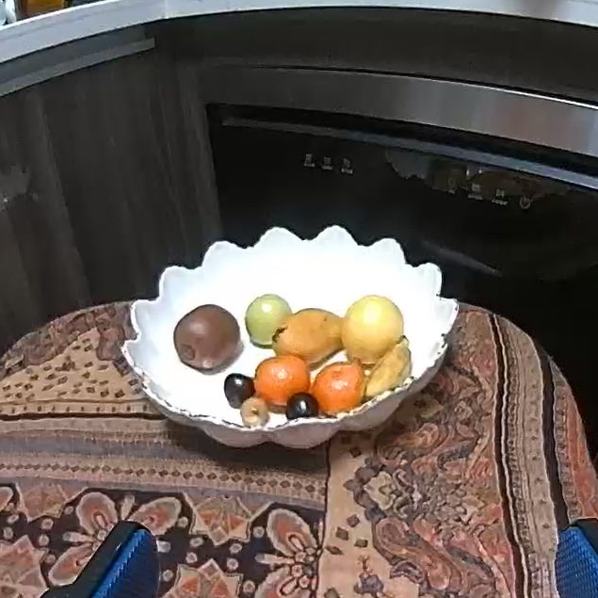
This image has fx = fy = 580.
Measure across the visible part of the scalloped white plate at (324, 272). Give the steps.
Physical span ≈ 27.7 cm
Edges: (124, 343), (449, 333)
Span in pixels = √((449 − 124)² + (343 − 333)²) = 325 px
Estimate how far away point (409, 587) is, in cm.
35.3
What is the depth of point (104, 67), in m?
0.61
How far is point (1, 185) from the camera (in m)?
0.55
